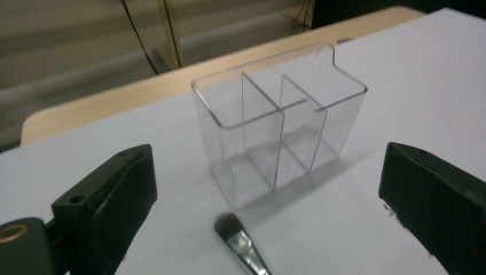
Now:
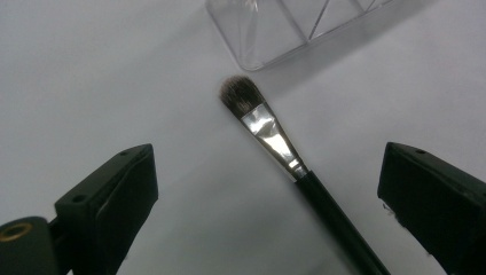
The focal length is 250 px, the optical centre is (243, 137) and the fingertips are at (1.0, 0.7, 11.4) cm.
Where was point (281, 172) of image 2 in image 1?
out of view
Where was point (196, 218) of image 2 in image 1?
out of view
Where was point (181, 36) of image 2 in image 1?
[191, 186]
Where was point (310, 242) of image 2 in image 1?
out of view
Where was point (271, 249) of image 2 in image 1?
out of view
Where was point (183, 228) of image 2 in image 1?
out of view
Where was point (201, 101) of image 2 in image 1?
[200, 230]
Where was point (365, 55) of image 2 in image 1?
[313, 197]
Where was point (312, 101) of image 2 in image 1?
[279, 229]
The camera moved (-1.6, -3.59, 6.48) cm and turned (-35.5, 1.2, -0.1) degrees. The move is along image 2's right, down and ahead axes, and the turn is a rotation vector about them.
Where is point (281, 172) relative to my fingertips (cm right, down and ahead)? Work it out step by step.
In image 1: out of view, so can't triangulate
Depth ≈ 14.2 cm
Right of the camera = (x - centre x) × depth / focal length = (281 - 243) × 14.2 / 250 = 2.2 cm
Down from the camera = (y - centre y) × depth / focal length = (172 - 137) × 14.2 / 250 = 2.0 cm
Offset = (right, down, depth) - fingertips = (2.2, 2.0, 14.2) - (1.0, 0.7, 11.4) = (1.2, 1.3, 2.8) cm
Between the fingers? no
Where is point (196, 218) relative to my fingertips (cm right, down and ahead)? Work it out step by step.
In image 1: out of view, so can't triangulate
Depth ≈ 13.8 cm
Right of the camera = (x - centre x) × depth / focal length = (196 - 243) × 13.8 / 250 = -2.6 cm
Down from the camera = (y - centre y) × depth / focal length = (218 - 137) × 13.8 / 250 = 4.5 cm
Offset = (right, down, depth) - fingertips = (-2.6, 4.5, 13.8) - (1.0, 0.7, 11.4) = (-3.6, 3.8, 2.4) cm
Between the fingers? no
